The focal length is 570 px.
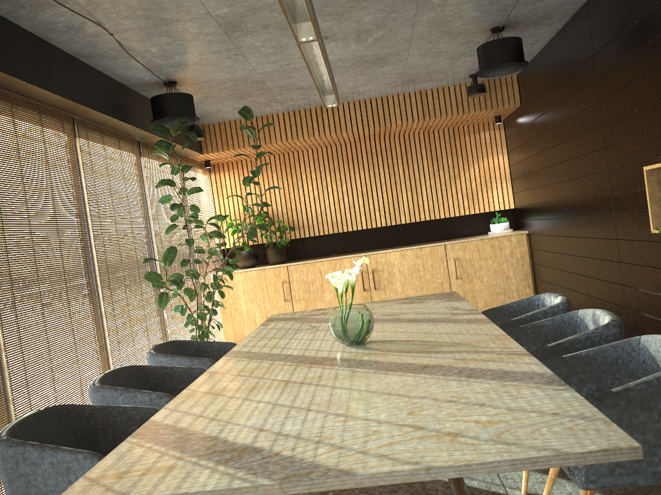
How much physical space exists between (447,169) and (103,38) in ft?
19.5

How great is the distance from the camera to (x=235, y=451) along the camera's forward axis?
2.06 m

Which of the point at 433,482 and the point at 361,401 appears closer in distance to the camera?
the point at 361,401

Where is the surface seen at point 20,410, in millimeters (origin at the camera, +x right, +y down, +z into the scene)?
(-2179, 1147, 4030)

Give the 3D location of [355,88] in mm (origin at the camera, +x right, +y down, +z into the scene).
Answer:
(336, -2096, 7539)

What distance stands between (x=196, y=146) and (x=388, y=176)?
10.2 ft

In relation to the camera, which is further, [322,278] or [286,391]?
[322,278]

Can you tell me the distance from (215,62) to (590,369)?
4.44m

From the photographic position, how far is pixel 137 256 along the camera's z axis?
20.7 ft

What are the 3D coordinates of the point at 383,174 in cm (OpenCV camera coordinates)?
(87, -120, 938)

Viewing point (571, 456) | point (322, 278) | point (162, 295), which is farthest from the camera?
point (322, 278)

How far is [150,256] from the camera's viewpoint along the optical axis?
664 centimetres

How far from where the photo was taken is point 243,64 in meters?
5.88

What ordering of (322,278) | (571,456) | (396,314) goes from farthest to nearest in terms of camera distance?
1. (322,278)
2. (396,314)
3. (571,456)

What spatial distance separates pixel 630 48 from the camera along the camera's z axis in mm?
4673

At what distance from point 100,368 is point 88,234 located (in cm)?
124

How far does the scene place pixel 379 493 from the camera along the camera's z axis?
3581 millimetres

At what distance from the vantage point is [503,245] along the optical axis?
8.67m

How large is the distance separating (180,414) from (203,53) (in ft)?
12.5

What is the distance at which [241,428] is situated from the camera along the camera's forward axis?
2.30m

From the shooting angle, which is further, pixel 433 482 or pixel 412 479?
pixel 433 482

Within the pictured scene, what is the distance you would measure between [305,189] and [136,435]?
288 inches

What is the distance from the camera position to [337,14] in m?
4.88
